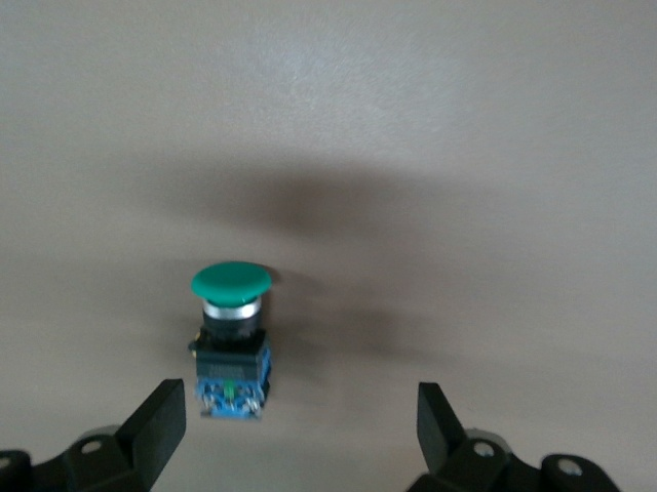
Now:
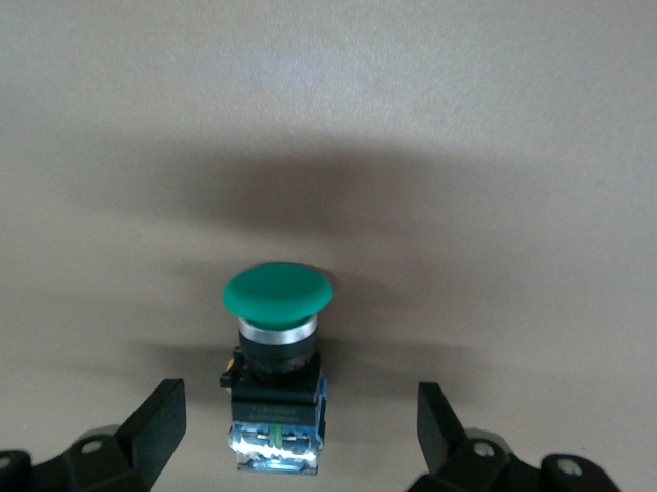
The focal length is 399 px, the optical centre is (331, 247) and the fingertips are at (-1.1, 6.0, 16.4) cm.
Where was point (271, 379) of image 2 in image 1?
[225, 345]
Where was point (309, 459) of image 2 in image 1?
[254, 409]
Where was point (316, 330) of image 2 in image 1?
[260, 309]
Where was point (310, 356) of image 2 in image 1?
[254, 328]
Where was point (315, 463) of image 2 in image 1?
[259, 412]
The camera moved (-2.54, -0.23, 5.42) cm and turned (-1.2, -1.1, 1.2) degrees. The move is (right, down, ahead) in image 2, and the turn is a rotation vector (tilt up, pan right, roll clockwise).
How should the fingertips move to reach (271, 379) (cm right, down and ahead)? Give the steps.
Match in image 1: (225, 345)
Lens distortion: small
Corrected for the turn = (225, 345) rotated by (1.2, 1.1, -1.2) degrees = (236, 338)
Parallax in y = 338 − 379 = -41 px
Pixels from centre = 338 − 247 = 91 px
Depth = (focal length × move down − pixels from centre × move ahead) / parallax = (399 × (-0.23) − 91 × 5.42) / (-41) = (-91.77 − 493.22) / (-41) = -584.99 / (-41) = 14.3 cm
Right of the camera = (x − centre x) × depth / focal length = (271 − 331) × 14.3 / 399 = -2.2 cm
Down from the camera = (y − centre y) × depth / focal length = (379 − 247) × 14.3 / 399 = 4.7 cm
Offset = (right, down, depth) − fingertips = (-2.2, 4.7, 14.3) − (-1.1, 6.0, 16.4) = (-1.1, -1.3, -2.1) cm
Would closing now pinch that exact spot? maybe
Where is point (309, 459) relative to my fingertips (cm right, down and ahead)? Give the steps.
Match in image 1: (254, 409)
Lens distortion: small
Corrected for the turn = (254, 409) rotated by (1.2, 1.1, -1.2) degrees = (266, 400)
Parallax in y = 400 − 459 = -59 px
Pixels from centre = 400 − 247 = 153 px
Depth = (focal length × move down − pixels from centre × move ahead) / parallax = (399 × (-0.23) − 153 × 5.42) / (-59) = (-91.77 − 829.26) / (-59) = -921.03 / (-59) = 15.6 cm
Right of the camera = (x − centre x) × depth / focal length = (309 − 331) × 15.6 / 399 = -0.9 cm
Down from the camera = (y − centre y) × depth / focal length = (459 − 247) × 15.6 / 399 = 8.3 cm
Offset = (right, down, depth) − fingertips = (-0.9, 8.3, 15.6) − (-1.1, 6.0, 16.4) = (0.2, 2.3, -0.8) cm
Would closing now pinch that exact spot? no
